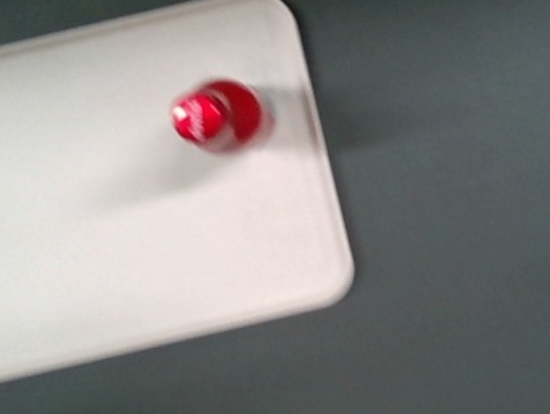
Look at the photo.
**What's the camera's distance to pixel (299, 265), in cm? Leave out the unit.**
53.9

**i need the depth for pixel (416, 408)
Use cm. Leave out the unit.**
55.1

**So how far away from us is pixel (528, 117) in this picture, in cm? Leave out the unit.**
50.6

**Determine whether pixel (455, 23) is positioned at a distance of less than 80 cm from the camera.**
yes

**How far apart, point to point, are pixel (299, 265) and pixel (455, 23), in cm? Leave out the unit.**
24.1

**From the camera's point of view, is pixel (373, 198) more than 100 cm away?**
no

